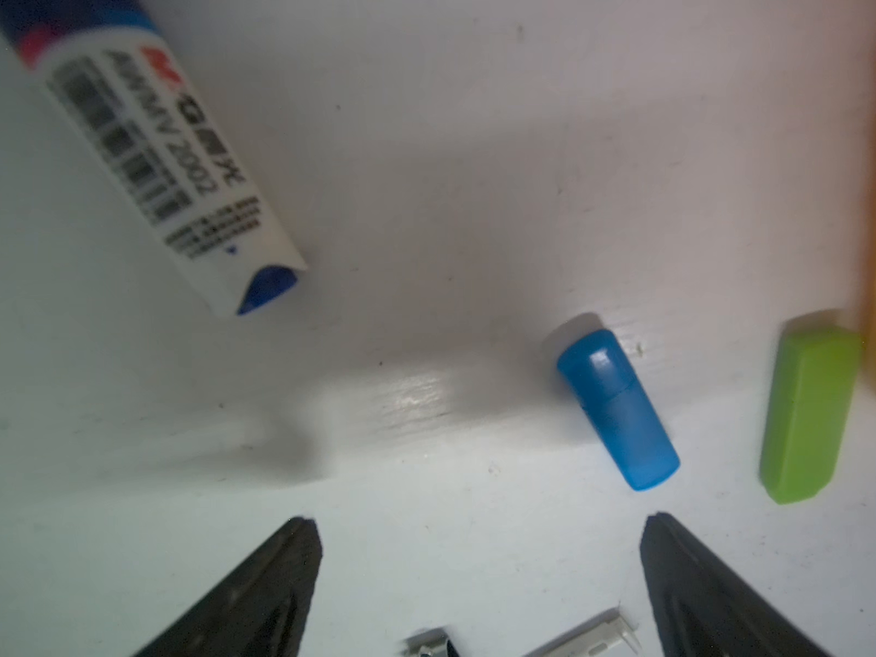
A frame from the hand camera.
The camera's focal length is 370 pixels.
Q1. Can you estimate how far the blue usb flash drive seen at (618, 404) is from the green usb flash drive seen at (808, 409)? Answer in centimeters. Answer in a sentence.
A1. The estimated distance from the blue usb flash drive seen at (618, 404) to the green usb flash drive seen at (808, 409) is 5.8 centimeters.

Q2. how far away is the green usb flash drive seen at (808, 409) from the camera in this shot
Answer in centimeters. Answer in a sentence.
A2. The depth of the green usb flash drive seen at (808, 409) is 10.6 centimeters.

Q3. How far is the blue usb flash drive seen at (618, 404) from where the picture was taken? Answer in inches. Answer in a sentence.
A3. From the lens, the blue usb flash drive seen at (618, 404) is about 3.9 inches away.

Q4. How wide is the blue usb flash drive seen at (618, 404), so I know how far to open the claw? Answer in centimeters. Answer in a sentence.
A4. The blue usb flash drive seen at (618, 404) is approximately 1.6 centimeters in width.

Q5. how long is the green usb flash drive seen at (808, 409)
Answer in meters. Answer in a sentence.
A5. Along its longest axis, the green usb flash drive seen at (808, 409) measures 0.058 meters.

